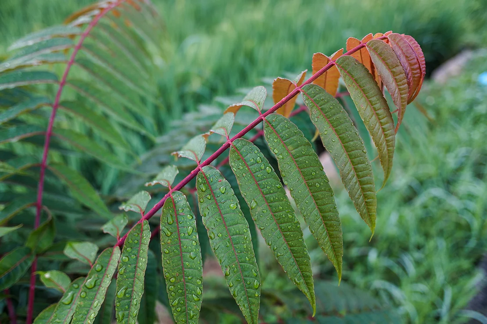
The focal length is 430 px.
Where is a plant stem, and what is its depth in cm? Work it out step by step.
Position in the image: (240, 135)
Opposite edges: (115, 245), (386, 36)
Apparent span = sqrt((386 - 115)^2 + (245 - 36)^2) = 342 px
True span: about 15.0 cm
Distance from the camera = focal length * true span / apparent span = 430 * 15.0 / 342 = 18.9 cm
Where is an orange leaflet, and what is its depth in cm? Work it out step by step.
Position in the image: (328, 75)
Opposite edges: (324, 54), (331, 94)
Apparent span = sqrt((331 - 324)^2 + (94 - 54)^2) = 41 px
True span: about 2.1 cm
Distance from the camera = focal length * true span / apparent span = 430 * 2.1 / 41 = 22.0 cm
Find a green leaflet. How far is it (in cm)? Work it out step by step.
Position in the image: (273, 213)
Opposite edges: (238, 138), (314, 310)
Apparent span = sqrt((314 - 238)^2 + (310 - 138)^2) = 188 px
True span: about 7.7 cm
Distance from the camera = focal length * true span / apparent span = 430 * 7.7 / 188 = 17.6 cm
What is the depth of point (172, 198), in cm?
19.0
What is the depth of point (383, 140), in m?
0.183
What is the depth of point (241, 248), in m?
0.177
